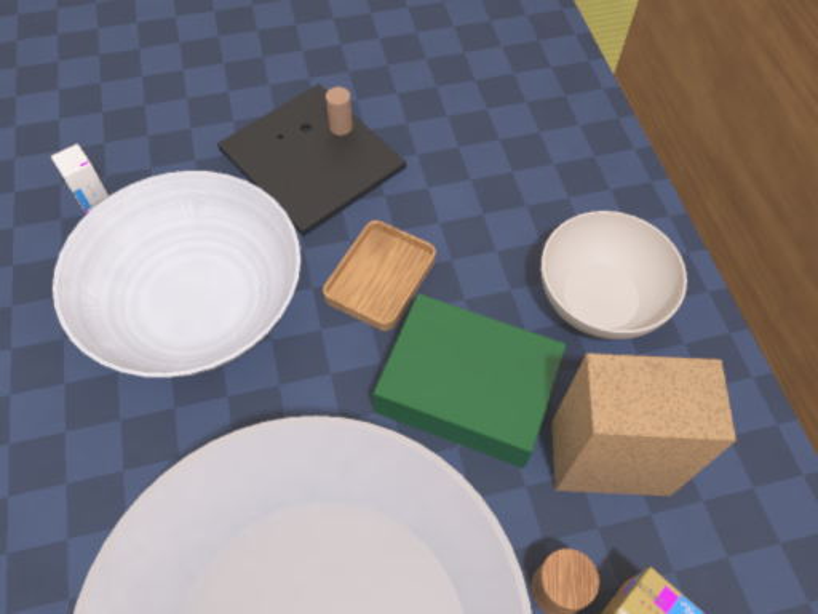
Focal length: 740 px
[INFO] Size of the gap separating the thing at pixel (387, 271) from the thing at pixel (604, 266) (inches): 3.7
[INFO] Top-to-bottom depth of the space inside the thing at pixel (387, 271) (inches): 0.4
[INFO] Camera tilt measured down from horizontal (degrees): 60
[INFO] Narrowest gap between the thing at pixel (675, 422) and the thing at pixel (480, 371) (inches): 0.4
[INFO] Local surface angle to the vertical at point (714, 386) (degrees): 90
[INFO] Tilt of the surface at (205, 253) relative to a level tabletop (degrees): 10
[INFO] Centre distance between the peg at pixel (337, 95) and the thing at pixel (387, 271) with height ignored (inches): 6.7
